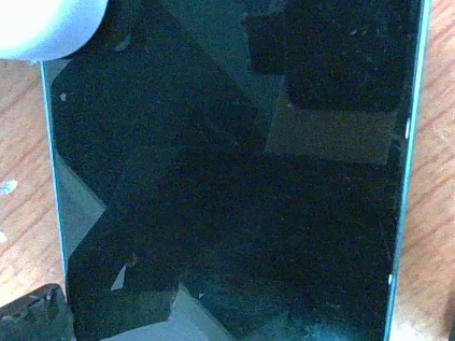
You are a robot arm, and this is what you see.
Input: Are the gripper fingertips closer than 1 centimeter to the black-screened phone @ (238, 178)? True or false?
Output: False.
